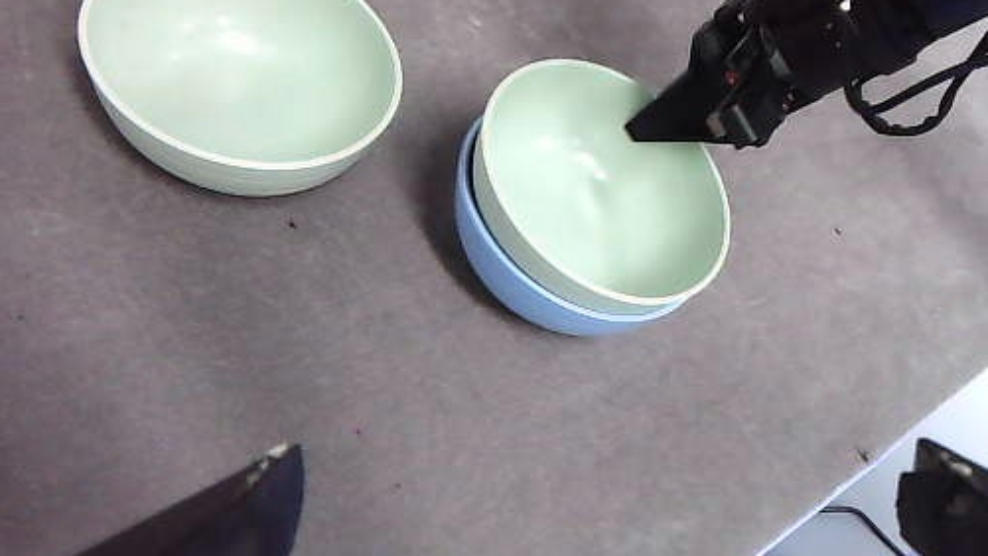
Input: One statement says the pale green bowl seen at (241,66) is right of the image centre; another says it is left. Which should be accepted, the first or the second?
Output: The second
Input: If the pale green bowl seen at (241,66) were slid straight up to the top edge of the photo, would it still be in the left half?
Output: Yes
